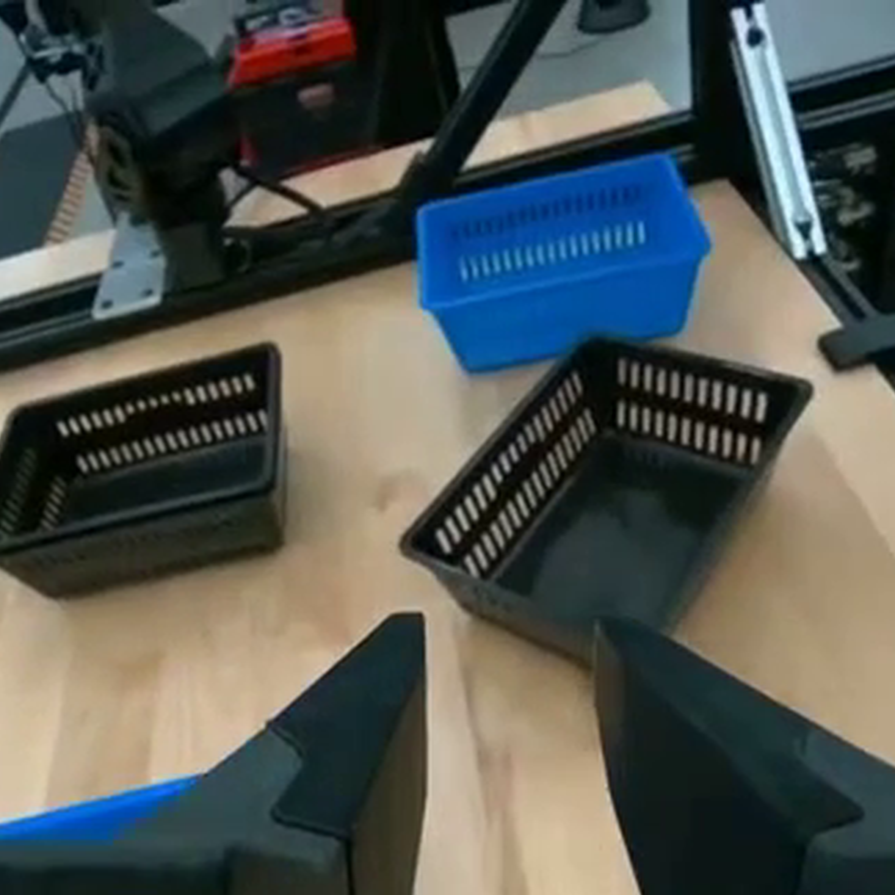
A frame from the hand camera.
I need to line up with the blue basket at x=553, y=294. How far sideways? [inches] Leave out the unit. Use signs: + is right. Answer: 2.1
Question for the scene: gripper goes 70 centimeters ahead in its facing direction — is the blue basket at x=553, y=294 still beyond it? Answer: no
